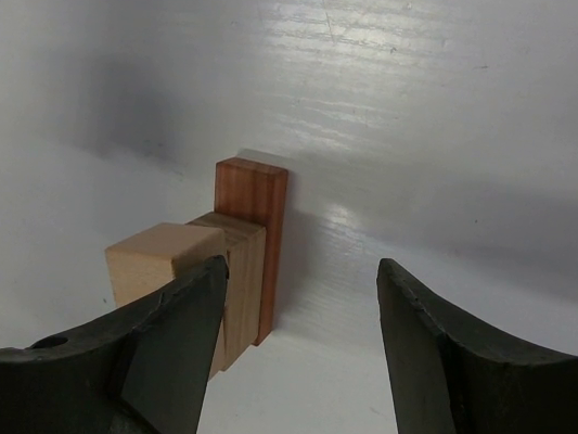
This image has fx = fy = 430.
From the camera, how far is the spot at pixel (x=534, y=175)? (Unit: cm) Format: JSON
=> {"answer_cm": 14.8}
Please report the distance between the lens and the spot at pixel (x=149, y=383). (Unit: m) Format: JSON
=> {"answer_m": 0.086}
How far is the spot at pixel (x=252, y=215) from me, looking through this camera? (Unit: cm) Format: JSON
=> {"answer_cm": 19.0}
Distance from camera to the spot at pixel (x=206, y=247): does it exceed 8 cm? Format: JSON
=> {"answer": true}
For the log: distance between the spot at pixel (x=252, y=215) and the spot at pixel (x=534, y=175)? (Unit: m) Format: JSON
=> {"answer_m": 0.114}
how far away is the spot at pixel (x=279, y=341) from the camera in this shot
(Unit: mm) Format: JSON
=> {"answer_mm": 225}
